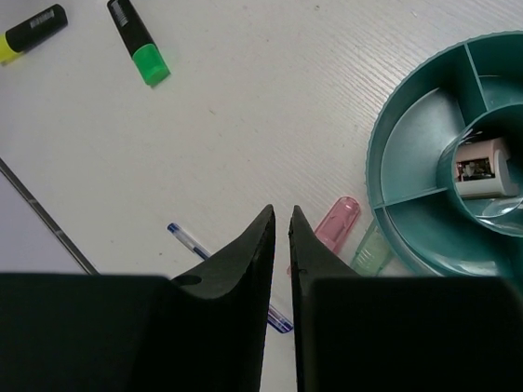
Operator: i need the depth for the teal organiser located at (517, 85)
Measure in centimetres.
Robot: 24.7
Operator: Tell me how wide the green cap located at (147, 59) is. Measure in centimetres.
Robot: 2.5
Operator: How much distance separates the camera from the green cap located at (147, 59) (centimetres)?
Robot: 35.2
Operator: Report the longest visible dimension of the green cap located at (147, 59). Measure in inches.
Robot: 1.4
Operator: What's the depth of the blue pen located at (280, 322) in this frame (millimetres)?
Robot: 316
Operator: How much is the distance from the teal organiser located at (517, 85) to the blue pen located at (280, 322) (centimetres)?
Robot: 26.1
